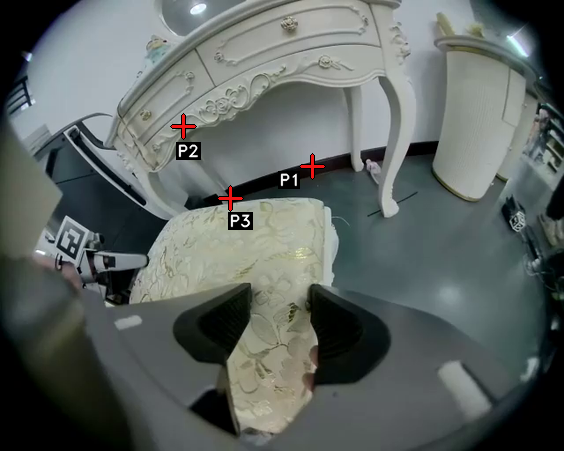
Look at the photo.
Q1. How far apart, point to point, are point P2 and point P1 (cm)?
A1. My estimate is 72.0 centimetres.

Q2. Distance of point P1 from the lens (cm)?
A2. It's about 80.7 centimetres away.

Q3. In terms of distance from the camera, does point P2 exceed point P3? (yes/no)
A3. no

